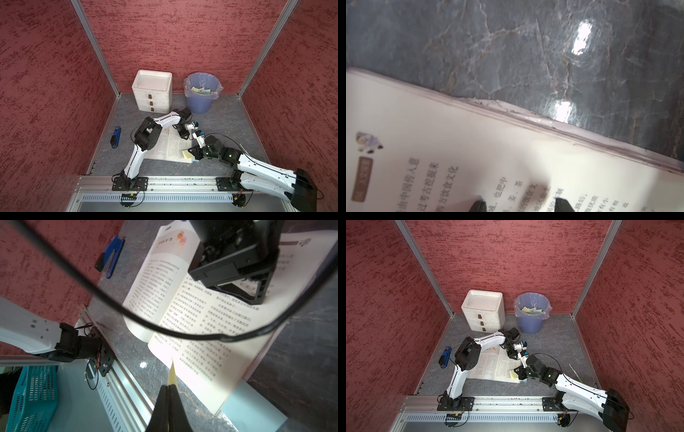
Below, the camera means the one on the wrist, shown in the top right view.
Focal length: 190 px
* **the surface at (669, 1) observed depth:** 4.2 inches
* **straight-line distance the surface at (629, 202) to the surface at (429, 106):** 5.1 inches
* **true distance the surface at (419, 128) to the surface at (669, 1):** 5.9 inches
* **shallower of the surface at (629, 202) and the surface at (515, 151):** The surface at (515, 151)
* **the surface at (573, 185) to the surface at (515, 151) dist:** 1.6 inches
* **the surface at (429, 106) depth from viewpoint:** 3.3 inches
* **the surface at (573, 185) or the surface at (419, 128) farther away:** The surface at (573, 185)
